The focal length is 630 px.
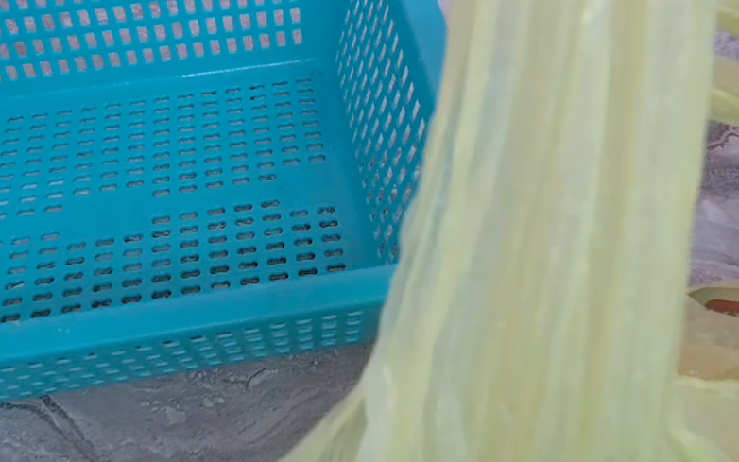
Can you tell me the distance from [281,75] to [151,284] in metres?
0.16

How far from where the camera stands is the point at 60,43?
1.247 feet

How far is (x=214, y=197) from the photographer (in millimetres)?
356

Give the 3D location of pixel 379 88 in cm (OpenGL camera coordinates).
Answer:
(0.4, 6.8, -32.7)

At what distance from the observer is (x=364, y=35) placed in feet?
1.14

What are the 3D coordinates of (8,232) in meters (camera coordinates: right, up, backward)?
(-0.201, -0.001, -0.341)

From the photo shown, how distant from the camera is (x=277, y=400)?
29.9 centimetres

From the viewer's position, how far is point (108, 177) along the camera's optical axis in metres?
0.36

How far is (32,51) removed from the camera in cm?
37.9

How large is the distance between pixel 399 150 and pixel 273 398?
124 mm

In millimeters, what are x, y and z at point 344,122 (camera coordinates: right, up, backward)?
(-17, 62, -387)

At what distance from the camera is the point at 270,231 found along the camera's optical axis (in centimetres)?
34.6

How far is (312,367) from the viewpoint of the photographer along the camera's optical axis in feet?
1.01

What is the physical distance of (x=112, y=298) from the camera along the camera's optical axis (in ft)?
1.05
